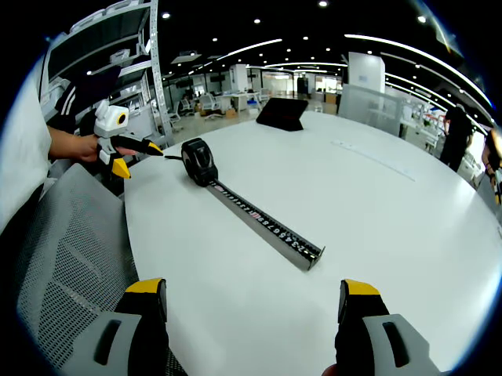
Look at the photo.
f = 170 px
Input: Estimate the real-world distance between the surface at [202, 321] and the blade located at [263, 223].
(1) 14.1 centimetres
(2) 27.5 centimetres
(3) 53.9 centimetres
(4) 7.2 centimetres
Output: 1
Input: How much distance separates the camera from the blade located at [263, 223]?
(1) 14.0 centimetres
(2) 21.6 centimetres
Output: 2
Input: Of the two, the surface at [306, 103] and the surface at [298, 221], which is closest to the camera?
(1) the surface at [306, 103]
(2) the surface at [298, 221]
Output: 2
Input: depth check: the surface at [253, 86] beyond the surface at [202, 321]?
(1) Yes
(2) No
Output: 1
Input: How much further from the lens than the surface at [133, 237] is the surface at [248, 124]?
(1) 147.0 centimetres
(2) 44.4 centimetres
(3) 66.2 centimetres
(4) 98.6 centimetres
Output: 2
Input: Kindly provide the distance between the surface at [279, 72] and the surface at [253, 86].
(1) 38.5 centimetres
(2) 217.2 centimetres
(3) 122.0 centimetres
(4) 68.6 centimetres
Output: 3
